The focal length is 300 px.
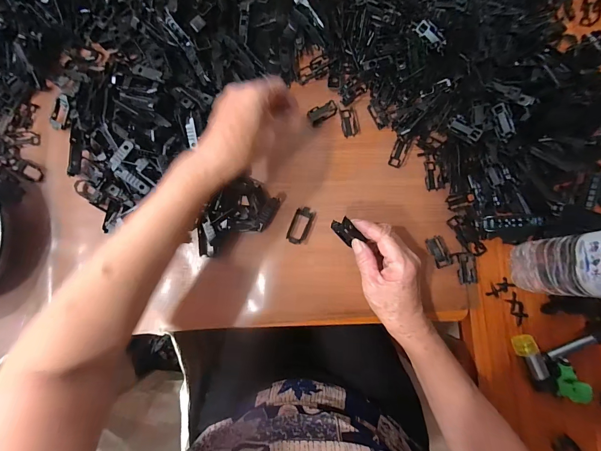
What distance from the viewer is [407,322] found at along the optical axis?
0.33 meters

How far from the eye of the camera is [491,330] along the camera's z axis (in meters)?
0.38

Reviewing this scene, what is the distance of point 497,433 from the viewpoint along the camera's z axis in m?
0.30

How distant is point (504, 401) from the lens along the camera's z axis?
365mm

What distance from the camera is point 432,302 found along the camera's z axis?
0.38 metres

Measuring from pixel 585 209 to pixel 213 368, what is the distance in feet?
1.91

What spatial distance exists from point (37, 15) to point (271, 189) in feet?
1.36

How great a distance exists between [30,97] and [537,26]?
2.314 feet

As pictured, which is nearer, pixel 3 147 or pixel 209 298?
pixel 209 298

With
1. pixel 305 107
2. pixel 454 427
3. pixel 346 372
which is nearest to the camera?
pixel 454 427

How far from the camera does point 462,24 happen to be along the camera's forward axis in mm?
373

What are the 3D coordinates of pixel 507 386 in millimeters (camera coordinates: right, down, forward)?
(253, 197, 366)

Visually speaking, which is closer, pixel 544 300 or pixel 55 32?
pixel 544 300

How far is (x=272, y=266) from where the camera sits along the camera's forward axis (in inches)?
15.43

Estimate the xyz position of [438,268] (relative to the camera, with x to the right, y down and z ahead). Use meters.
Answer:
(0.176, 0.055, 0.383)

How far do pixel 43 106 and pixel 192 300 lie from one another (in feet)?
1.18

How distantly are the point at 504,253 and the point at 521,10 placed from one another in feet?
1.06

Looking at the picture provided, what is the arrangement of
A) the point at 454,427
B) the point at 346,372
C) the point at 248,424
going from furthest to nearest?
1. the point at 346,372
2. the point at 248,424
3. the point at 454,427

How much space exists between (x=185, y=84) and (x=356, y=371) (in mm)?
485

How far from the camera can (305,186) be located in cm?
40.9

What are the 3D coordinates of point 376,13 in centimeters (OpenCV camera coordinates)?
(9.6, -27.0, 38.1)

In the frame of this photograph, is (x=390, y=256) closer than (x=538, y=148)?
Yes

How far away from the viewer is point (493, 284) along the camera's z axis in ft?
1.26
